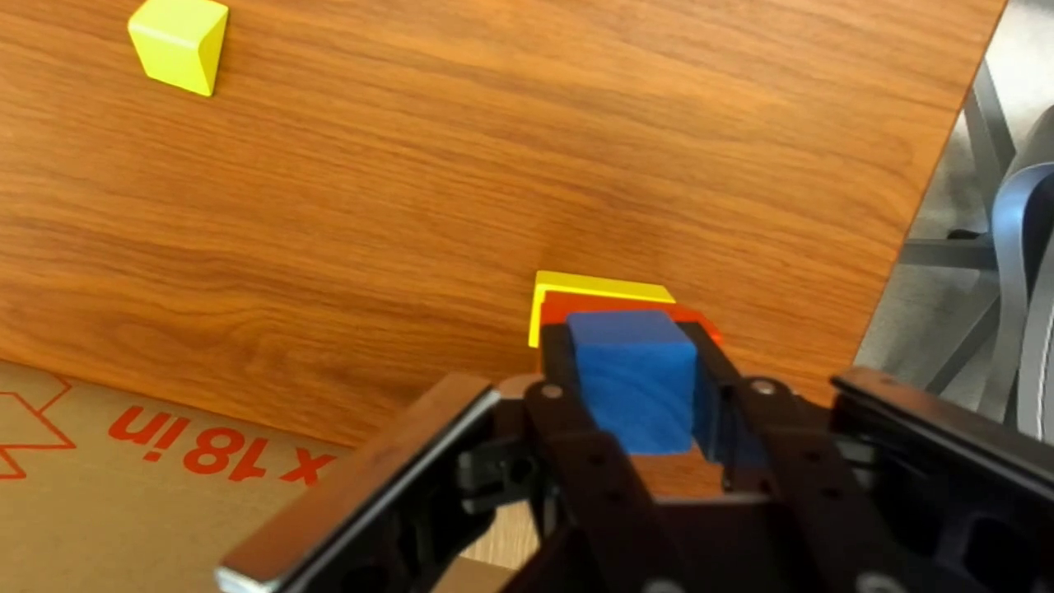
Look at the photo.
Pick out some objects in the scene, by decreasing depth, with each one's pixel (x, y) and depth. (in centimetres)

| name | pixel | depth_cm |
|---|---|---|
| gray metal chair | [1012, 298] | 64.4 |
| cardboard box | [102, 489] | 29.0 |
| yellow block | [546, 281] | 27.9 |
| yellow block | [177, 43] | 25.1 |

